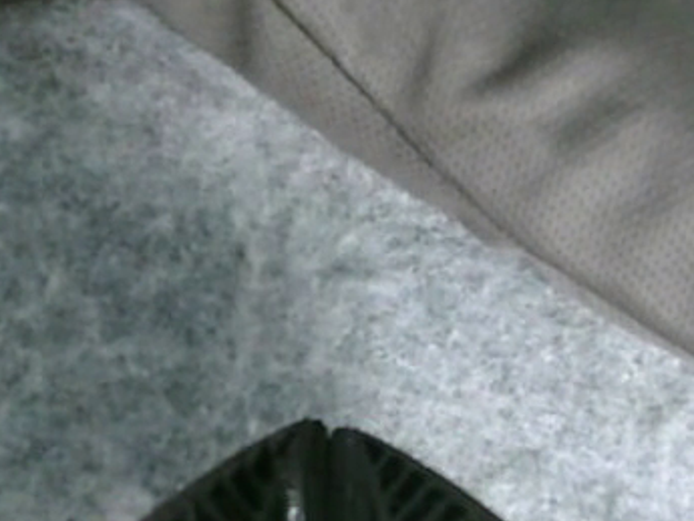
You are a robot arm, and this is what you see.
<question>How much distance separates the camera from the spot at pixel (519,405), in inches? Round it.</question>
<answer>The depth is 6 inches.</answer>
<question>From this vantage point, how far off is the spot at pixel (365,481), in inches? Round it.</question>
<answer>It's 4 inches away.</answer>
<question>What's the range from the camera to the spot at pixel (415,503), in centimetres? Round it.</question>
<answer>Maybe 11 centimetres.</answer>
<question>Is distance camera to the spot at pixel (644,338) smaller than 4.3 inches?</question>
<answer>Nope.</answer>
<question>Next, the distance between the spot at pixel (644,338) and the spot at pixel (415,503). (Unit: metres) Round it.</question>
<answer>Straight line: 0.06 metres.</answer>
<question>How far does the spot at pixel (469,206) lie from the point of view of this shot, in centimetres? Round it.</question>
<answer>Roughly 14 centimetres.</answer>
